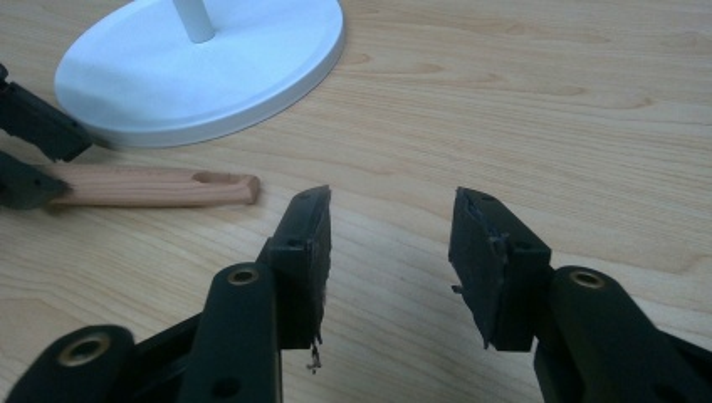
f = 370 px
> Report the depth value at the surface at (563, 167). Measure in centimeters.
Depth: 18.0 centimeters.
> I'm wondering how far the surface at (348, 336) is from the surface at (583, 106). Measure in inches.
Approximately 7.1 inches.
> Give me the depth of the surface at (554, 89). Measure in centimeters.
Its depth is about 21.4 centimeters.
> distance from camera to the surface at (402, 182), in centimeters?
The depth is 18.4 centimeters.
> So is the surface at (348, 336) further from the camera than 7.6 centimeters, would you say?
yep
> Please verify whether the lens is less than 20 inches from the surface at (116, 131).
yep
